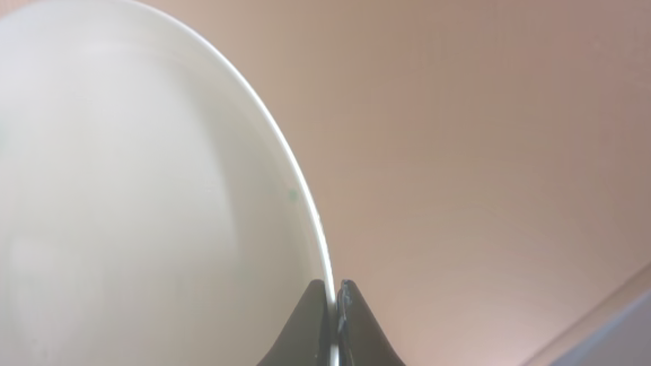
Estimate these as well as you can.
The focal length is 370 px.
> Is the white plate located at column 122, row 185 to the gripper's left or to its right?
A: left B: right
A
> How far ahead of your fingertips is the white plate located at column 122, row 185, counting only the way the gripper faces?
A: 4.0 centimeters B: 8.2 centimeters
A
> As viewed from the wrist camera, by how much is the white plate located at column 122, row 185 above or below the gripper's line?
1.0 centimeters up.
